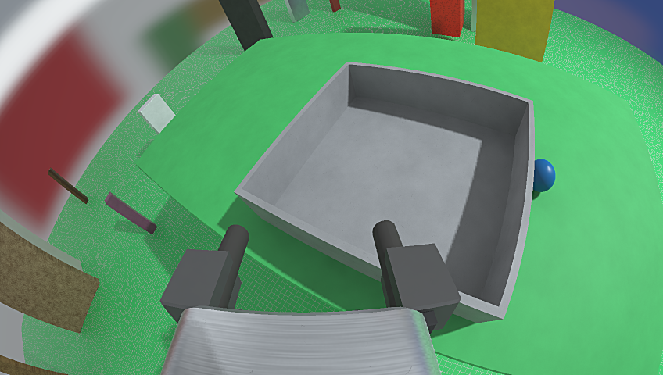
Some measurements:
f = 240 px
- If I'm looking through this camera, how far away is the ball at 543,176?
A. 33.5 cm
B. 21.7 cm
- B.
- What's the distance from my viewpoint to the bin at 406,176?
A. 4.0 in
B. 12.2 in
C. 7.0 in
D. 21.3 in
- B.
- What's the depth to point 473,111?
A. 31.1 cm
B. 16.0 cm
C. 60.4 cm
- A.
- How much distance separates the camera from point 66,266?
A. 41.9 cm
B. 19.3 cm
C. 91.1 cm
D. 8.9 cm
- C.
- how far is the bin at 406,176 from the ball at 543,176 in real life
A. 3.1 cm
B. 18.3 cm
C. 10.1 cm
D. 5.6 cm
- B.
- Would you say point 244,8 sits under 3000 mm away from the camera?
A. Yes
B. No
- A.
